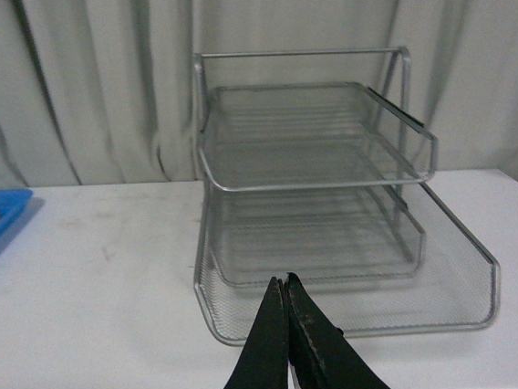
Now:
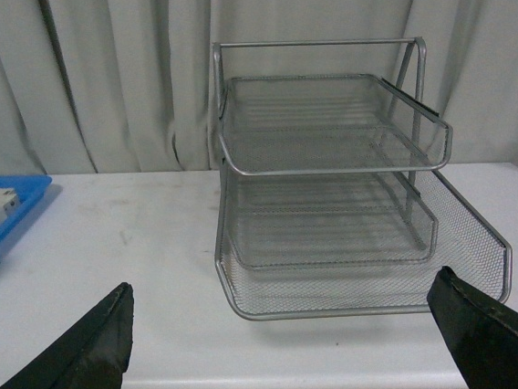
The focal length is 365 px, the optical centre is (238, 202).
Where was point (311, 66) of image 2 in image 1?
[296, 75]
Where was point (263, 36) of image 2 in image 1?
[247, 46]
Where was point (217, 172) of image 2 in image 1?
[202, 183]
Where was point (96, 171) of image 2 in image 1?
[79, 183]
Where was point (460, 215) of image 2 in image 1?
[447, 230]
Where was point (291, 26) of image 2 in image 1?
[275, 35]
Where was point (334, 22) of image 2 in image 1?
[318, 31]
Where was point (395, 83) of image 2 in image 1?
[381, 92]
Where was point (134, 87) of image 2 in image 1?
[116, 98]
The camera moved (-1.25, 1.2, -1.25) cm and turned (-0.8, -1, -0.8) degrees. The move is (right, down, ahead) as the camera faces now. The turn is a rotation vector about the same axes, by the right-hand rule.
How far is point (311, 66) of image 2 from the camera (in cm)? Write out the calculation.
In image 1: (296, 75)
Lens distortion: small
Corrected for the turn = (296, 75) rotated by (0.8, 1, 0.8) degrees = (305, 70)
Shift in x = 305 - 311 = -6 px, too small to triangulate
Estimated depth ≈ 65.7 cm
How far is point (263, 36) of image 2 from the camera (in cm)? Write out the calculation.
In image 1: (247, 46)
Lens distortion: small
Corrected for the turn = (247, 46) rotated by (0.8, 1, 0.8) degrees = (256, 40)
Shift in x = 256 - 263 = -7 px, too small to triangulate
Estimated depth ≈ 61.5 cm
